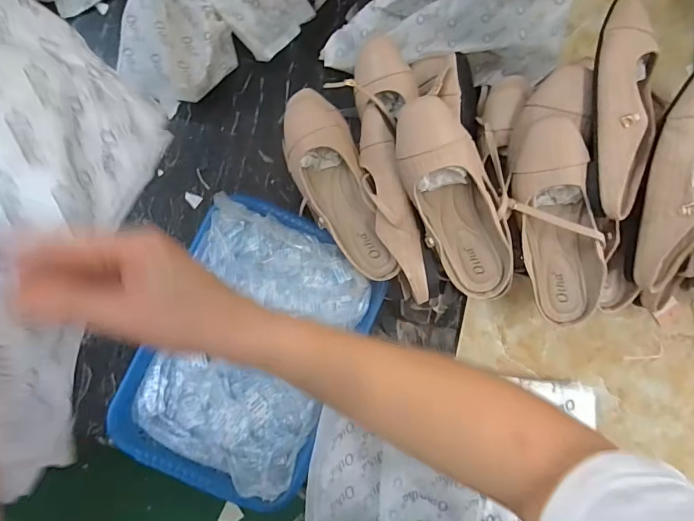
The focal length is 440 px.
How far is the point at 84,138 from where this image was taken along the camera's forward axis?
0.36m

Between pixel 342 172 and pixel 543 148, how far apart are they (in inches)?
8.96

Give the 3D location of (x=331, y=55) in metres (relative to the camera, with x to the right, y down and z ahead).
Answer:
(-0.023, -0.299, 0.630)

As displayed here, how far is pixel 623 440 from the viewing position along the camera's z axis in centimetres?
60.6

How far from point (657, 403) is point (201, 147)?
0.73 meters

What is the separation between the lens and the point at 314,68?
2.106 feet

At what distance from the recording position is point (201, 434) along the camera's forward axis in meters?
0.53

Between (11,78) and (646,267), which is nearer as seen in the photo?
(11,78)

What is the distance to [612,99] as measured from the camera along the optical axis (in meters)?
0.43

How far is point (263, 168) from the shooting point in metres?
0.64

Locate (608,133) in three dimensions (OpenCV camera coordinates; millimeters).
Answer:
(263, -128, 439)

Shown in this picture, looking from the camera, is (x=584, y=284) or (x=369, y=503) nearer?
(x=584, y=284)

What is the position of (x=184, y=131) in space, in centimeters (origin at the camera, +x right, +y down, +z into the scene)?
(-23.5, -18.8, 63.3)

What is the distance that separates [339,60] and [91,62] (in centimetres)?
35.2

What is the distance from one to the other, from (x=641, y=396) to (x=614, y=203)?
330 millimetres

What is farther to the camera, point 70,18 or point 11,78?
point 70,18

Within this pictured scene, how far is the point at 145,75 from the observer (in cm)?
59.3

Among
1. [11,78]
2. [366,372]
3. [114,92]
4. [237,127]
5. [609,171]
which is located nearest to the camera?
[366,372]

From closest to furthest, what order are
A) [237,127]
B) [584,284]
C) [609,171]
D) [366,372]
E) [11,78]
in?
[366,372] → [11,78] → [609,171] → [584,284] → [237,127]

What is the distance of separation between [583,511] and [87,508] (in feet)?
4.82

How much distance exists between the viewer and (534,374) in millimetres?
612

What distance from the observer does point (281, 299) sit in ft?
1.90

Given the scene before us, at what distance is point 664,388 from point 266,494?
54.6cm
